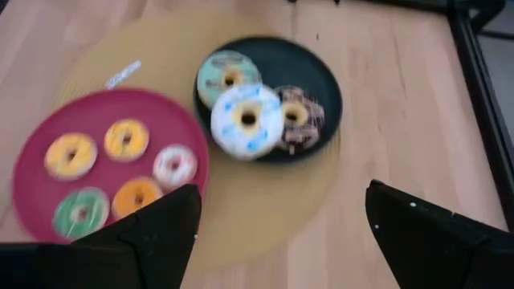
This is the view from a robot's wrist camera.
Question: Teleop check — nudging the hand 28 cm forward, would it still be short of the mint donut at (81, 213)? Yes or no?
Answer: no

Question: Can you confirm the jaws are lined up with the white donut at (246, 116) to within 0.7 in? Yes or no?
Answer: no

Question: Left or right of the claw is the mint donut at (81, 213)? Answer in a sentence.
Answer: With respect to the fingers, the mint donut at (81, 213) is located on the left.

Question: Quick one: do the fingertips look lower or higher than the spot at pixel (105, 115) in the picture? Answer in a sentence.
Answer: In the picture, the fingertips appear lower than the spot at pixel (105, 115).

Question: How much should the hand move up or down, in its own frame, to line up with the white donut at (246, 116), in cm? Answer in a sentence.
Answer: The up/down move of the end effector in its own frame that lines it up with the white donut at (246, 116) is 2.1 cm down.

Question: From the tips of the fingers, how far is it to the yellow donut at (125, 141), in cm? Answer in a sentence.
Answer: The yellow donut at (125, 141) sits 27.0 cm from the gripper's fingertips.

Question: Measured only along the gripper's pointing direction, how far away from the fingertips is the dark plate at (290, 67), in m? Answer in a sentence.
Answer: The approach depth from the fingertips to the dark plate at (290, 67) is about 0.311 m.

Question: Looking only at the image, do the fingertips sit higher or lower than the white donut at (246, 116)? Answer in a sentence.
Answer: In the image, the fingertips appear lower than the white donut at (246, 116).

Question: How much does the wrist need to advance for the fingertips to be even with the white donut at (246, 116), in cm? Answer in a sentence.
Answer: To be level with the white donut at (246, 116), the gripper must still advance 20.4 cm.

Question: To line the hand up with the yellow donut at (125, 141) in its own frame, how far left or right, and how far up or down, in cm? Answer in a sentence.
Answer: To line the gripper up with the yellow donut at (125, 141) in its own frame, it should move 17.3 cm left and 5.1 cm down.

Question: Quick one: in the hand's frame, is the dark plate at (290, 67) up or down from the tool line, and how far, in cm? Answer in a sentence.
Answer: In the gripper's own frame, the vertical correction needed to align with the dark plate at (290, 67) is 2.9 cm up.

